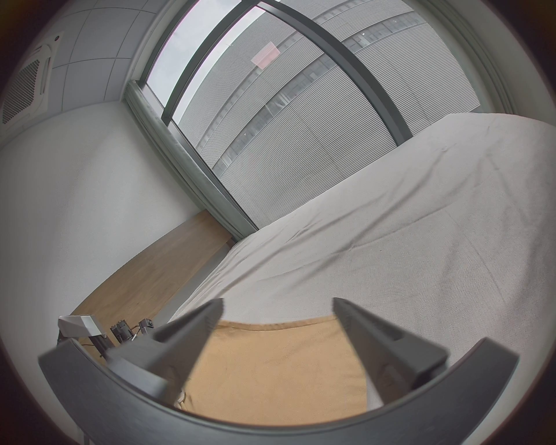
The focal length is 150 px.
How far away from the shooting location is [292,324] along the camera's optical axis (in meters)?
0.242

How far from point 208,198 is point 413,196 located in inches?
55.54

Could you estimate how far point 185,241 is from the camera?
3.684 feet

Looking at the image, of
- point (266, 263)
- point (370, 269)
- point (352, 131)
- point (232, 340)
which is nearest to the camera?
point (370, 269)

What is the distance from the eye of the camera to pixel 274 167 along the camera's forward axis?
1.160 metres

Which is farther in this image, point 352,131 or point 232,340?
point 352,131

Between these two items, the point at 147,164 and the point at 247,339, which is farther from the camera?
the point at 147,164

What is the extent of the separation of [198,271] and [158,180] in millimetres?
976

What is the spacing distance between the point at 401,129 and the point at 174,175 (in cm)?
194.5

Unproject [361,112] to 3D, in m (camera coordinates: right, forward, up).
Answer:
(0.547, 0.744, 0.716)

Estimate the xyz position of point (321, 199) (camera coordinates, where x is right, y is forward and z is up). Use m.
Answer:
(0.248, 0.806, 0.136)

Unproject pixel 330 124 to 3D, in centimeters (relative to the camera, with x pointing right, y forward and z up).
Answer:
(36.7, 86.9, 67.2)

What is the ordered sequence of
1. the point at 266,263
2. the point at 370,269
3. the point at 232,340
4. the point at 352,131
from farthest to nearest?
the point at 352,131, the point at 266,263, the point at 232,340, the point at 370,269

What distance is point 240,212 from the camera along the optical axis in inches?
54.28

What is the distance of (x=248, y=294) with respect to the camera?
461mm

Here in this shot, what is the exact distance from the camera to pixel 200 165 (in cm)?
131.0

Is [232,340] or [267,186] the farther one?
[267,186]

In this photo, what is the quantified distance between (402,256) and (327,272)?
15.7 cm

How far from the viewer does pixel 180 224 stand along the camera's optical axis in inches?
47.31

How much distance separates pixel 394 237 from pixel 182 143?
175.8 cm

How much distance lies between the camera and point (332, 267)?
1.024 ft

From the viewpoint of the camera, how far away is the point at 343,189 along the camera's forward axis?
0.690 meters

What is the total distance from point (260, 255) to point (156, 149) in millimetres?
1693
